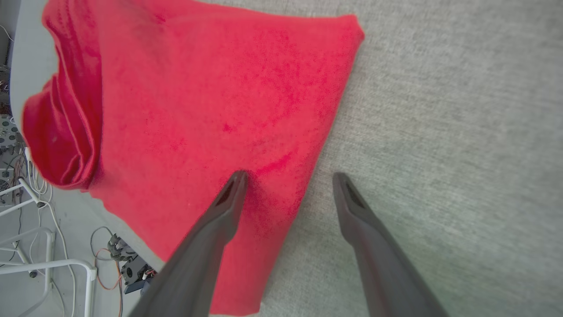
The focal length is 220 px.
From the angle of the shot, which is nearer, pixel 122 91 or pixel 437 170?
pixel 437 170

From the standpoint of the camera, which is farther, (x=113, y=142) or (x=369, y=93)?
(x=113, y=142)

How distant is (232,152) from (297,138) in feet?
0.129

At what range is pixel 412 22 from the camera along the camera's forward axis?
90mm

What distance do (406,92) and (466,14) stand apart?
0.037 metres

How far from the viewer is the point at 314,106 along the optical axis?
102 millimetres

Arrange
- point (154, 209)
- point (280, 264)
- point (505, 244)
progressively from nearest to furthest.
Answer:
point (505, 244) → point (280, 264) → point (154, 209)

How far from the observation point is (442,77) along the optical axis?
86 mm

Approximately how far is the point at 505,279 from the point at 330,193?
0.251 feet

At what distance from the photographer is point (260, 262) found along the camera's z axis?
12.5cm

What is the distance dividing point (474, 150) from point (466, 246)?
0.040 m

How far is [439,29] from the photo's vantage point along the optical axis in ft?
0.283

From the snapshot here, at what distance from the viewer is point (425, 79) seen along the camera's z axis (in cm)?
8.9

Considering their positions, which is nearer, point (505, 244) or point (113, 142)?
point (505, 244)

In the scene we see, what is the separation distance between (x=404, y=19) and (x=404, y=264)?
98 mm

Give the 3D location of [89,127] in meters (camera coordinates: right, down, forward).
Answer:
(-0.150, -0.024, 0.166)

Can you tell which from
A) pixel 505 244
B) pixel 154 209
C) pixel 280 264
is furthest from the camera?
pixel 154 209

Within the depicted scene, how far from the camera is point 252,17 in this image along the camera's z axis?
0.111m

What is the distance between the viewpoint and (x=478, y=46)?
8.1 cm

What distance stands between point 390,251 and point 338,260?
4.9 cm

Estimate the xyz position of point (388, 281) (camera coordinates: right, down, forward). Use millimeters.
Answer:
(31, 35, 61)

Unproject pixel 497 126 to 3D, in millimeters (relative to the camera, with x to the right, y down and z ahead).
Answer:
(84, -12, 79)

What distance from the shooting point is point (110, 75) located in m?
0.158
